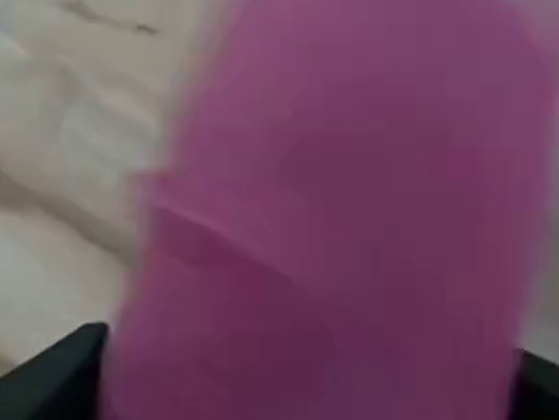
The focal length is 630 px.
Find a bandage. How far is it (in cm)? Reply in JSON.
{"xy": [327, 248], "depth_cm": 9.0}
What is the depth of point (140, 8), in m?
0.137
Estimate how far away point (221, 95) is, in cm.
10.5
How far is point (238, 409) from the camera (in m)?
0.086
